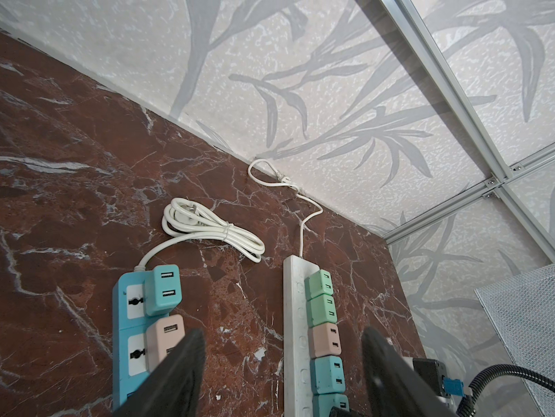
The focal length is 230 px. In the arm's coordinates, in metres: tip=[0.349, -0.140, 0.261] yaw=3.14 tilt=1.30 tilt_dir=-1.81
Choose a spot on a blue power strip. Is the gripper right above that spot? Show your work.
Blue power strip: pixel (119, 360)
Spot straight below the gripper: (120, 402)
Offset right in the picture ≈ -0.019 m
Offset up in the picture ≈ 0.027 m
Picture right, in the arm's axes = (cos(yaw), sin(yaw)) = (cos(3.14), sin(3.14)) = (-1.000, 0.002)
Picture up, in the arm's axes = (-sin(yaw), cos(yaw)) = (-0.002, -1.000)
Move = offset right × picture right + offset up × picture up = -0.019 × (-1.000, 0.002) + 0.027 × (-0.002, -1.000) = (0.019, -0.027) m
New position = tip + move = (0.349, -0.140) + (0.019, -0.027) = (0.368, -0.167) m
Distance to move = √(0.019² + (-0.027)²) = 0.033 m
Lined up (within 0.02 m)? 0.033 ≥ 0.02, so no
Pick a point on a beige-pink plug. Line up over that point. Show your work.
Beige-pink plug: pixel (164, 337)
Spot straight below the gripper: (120, 402)
Offset right in the picture ≈ 0.003 m
Offset up in the picture ≈ 0.040 m
Picture right, in the arm's axes = (cos(yaw), sin(yaw)) = (cos(3.14), sin(3.14)) = (-1.000, 0.002)
Picture up, in the arm's axes = (-sin(yaw), cos(yaw)) = (-0.002, -1.000)
Move = offset right × picture right + offset up × picture up = 0.003 × (-1.000, 0.002) + 0.040 × (-0.002, -1.000) = (-0.003, -0.040) m
New position = tip + move = (0.349, -0.140) + (-0.003, -0.040) = (0.346, -0.180) m
Distance to move = √((-0.003)² + (-0.040)²) = 0.040 m
Lined up to begin with (within 0.02 m)? 0.040 ≥ 0.02, so no
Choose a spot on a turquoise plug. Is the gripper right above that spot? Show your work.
Turquoise plug: pixel (162, 290)
Spot straight below the gripper: (120, 402)
Offset right in the picture ≈ -0.012 m (measured in the arm's xy plane; from this camera angle, the point appears right of the landing spot)
Offset up in the picture ≈ 0.079 m
Picture right, in the arm's axes = (cos(yaw), sin(yaw)) = (cos(3.14), sin(3.14)) = (-1.000, 0.002)
Picture up, in the arm's axes = (-sin(yaw), cos(yaw)) = (-0.002, -1.000)
Move = offset right × picture right + offset up × picture up = -0.012 × (-1.000, 0.002) + 0.079 × (-0.002, -1.000) = (0.012, -0.079) m
New position = tip + move = (0.349, -0.140) + (0.012, -0.079) = (0.361, -0.219) m
Distance to move = √(0.012² + (-0.079)²) = 0.080 m
Lined up (within 0.02 m)? 0.080 ≥ 0.02, so no
